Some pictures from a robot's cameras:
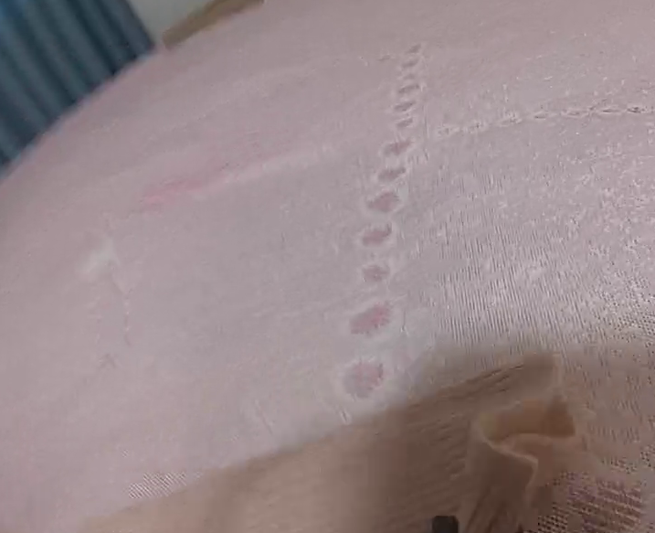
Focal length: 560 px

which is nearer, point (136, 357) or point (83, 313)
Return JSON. {"estimate": "point (136, 357)"}
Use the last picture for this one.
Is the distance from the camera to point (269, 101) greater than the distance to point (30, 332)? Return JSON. {"estimate": true}
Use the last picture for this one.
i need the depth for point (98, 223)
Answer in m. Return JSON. {"estimate_m": 0.432}
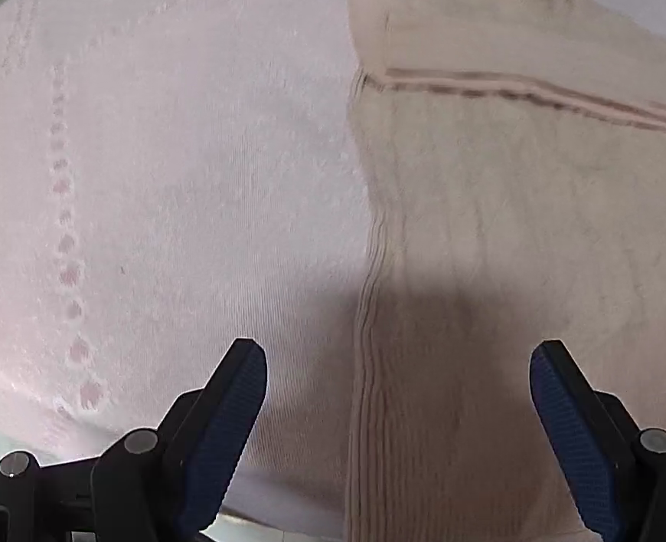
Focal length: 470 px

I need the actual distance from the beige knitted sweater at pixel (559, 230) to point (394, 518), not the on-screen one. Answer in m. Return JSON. {"estimate_m": 0.177}
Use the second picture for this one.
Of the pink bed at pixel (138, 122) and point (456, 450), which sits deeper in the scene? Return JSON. {"estimate": "pink bed at pixel (138, 122)"}
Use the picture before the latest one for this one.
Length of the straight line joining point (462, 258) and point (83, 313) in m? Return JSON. {"estimate_m": 0.237}
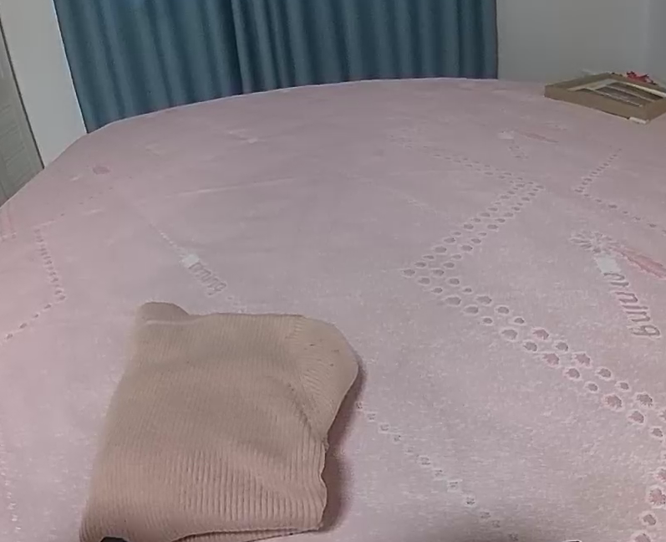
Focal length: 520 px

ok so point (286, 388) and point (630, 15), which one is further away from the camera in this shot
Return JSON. {"estimate": "point (630, 15)"}
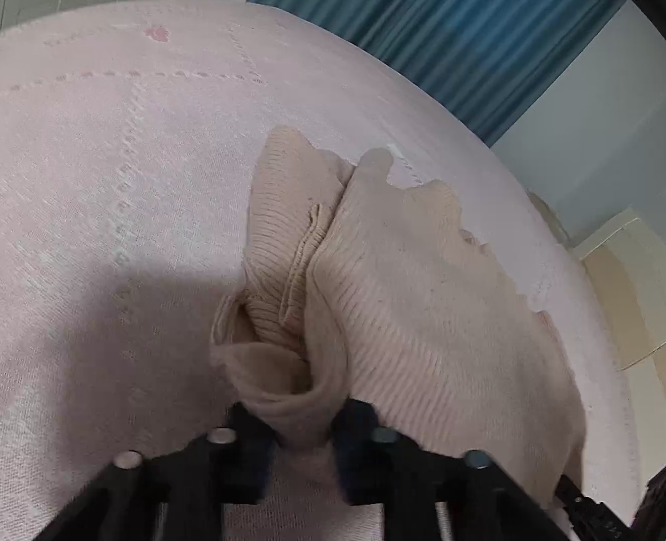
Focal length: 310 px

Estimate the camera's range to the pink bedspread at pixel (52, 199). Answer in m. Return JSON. {"estimate_m": 0.107}
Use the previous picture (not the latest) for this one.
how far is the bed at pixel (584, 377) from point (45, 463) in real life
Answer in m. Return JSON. {"estimate_m": 0.547}
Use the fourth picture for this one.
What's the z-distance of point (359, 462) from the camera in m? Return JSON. {"estimate_m": 0.072}
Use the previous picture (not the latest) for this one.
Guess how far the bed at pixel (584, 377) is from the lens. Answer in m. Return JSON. {"estimate_m": 0.466}
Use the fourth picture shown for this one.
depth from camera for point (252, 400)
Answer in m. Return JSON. {"estimate_m": 0.085}
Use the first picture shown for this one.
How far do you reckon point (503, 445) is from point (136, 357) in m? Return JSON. {"estimate_m": 0.183}
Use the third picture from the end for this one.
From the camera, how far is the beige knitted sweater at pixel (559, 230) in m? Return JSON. {"estimate_m": 0.245}
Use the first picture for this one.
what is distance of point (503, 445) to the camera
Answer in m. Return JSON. {"estimate_m": 0.121}
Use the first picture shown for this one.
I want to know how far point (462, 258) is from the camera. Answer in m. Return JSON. {"estimate_m": 0.190}
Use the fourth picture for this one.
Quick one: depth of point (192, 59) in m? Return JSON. {"estimate_m": 0.276}
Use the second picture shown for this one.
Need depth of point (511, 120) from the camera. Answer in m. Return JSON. {"estimate_m": 0.295}
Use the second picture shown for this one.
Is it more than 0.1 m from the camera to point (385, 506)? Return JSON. {"estimate": true}
